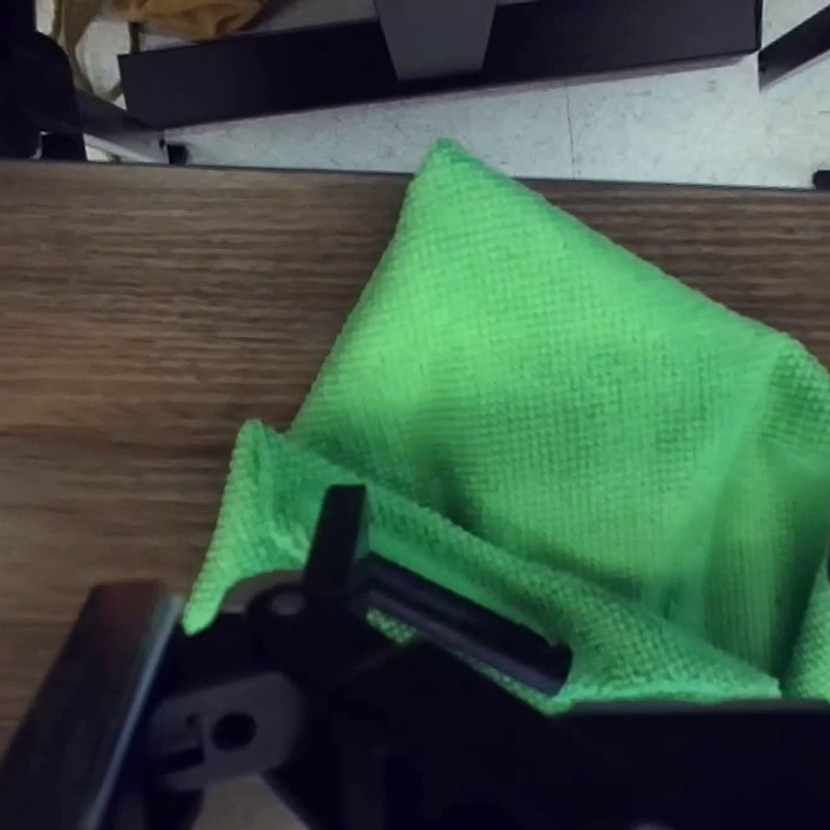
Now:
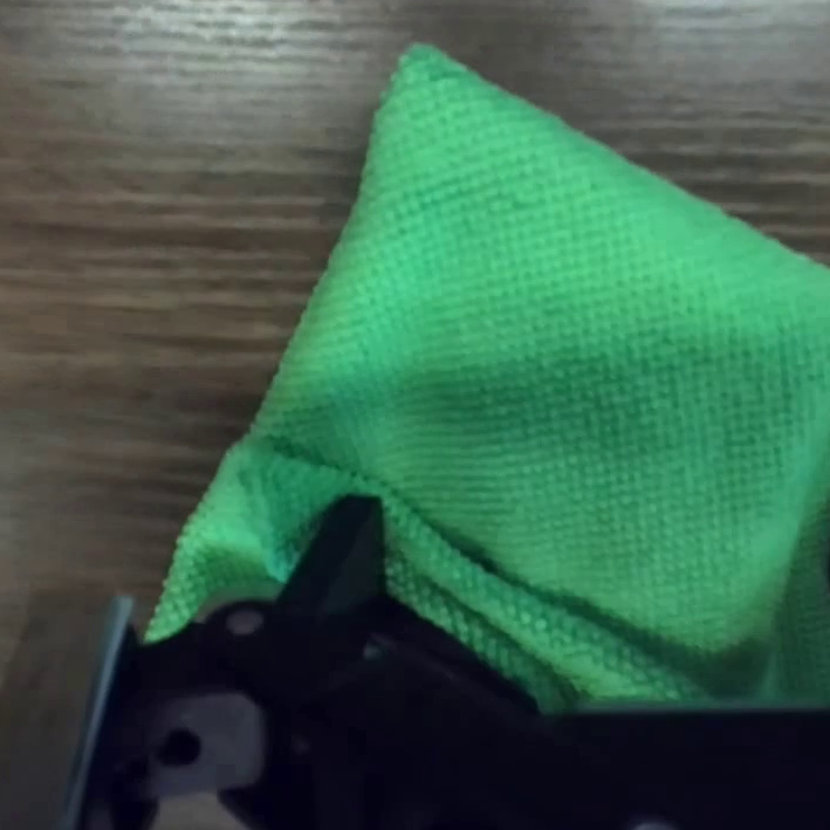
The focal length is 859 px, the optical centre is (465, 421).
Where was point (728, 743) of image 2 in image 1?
on the gripper
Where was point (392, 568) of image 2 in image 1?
hidden
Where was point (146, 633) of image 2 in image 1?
on the gripper
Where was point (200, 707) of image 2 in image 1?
on the gripper
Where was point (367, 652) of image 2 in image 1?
on the gripper
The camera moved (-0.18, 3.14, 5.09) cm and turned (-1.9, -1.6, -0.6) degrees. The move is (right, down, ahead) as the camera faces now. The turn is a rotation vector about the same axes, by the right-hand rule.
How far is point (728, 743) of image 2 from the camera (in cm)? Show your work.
Same point in image 1: it moves with the camera, so can't triangulate
Depth by eye ≈ 9.1 cm
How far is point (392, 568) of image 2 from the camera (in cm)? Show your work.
Same point in image 1: hidden, so can't triangulate
Depth by eye ≈ 15.3 cm
